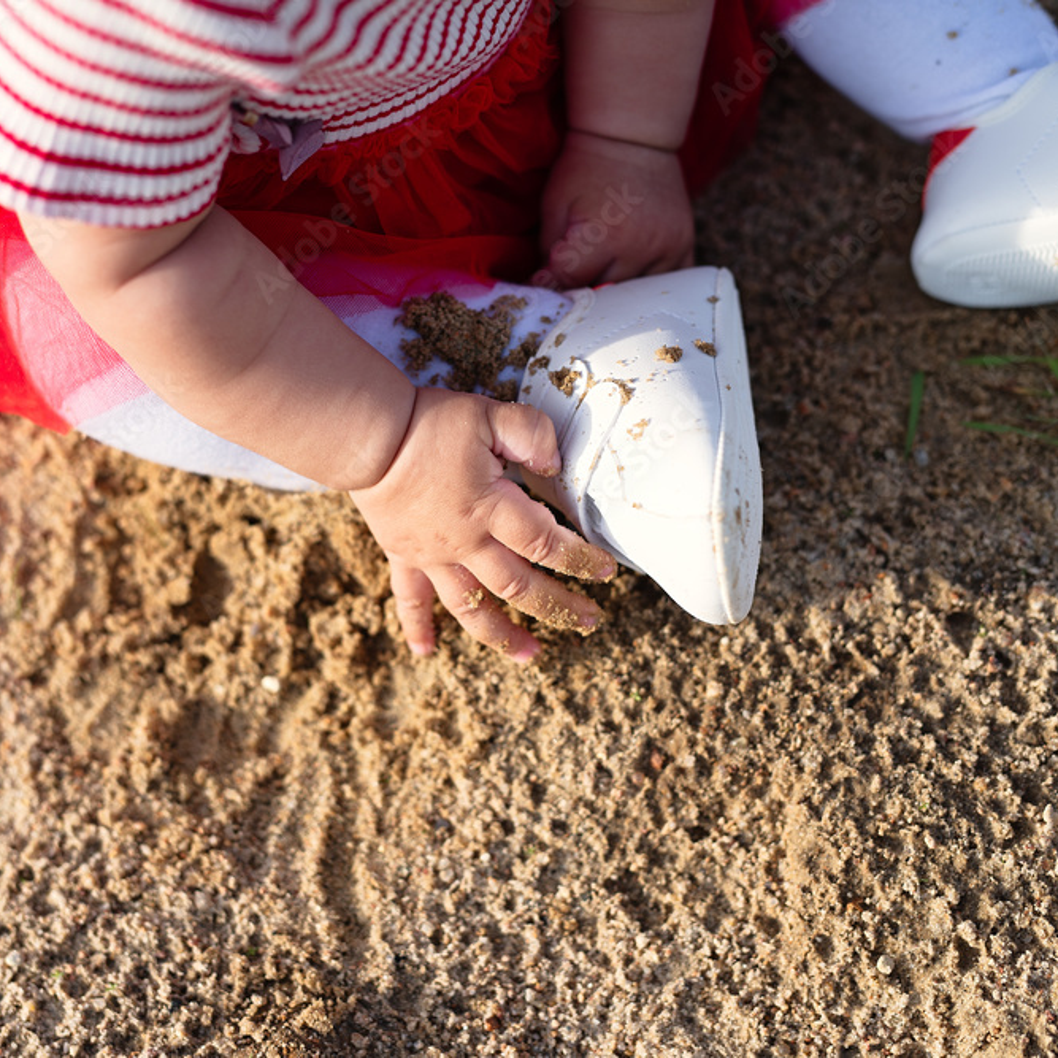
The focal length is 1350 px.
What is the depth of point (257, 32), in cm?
28.7
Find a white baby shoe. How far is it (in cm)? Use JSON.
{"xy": [659, 433], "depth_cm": 34.5}
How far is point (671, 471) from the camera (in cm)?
34.1
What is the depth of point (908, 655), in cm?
38.5
